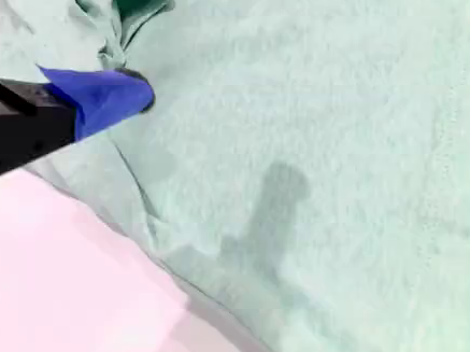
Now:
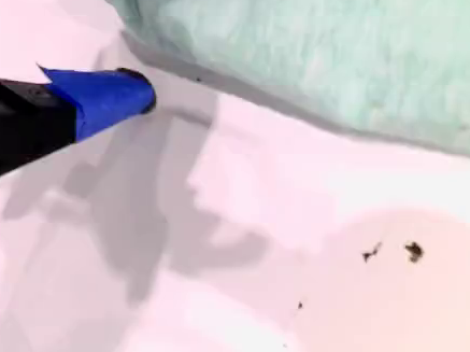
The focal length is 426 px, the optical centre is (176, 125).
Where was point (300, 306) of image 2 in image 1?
out of view
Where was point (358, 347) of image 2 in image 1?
out of view
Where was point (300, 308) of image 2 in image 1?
out of view
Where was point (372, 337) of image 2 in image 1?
out of view
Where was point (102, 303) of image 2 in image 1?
out of view
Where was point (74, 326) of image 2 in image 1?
out of view
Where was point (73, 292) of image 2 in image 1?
out of view
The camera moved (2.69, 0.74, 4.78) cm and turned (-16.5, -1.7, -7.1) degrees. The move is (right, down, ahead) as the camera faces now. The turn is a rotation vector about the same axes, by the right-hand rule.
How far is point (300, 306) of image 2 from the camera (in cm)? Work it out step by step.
In image 1: out of view, so can't triangulate
Depth ≈ 7.6 cm
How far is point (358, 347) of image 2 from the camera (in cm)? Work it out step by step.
In image 1: out of view, so can't triangulate
Depth ≈ 6.9 cm
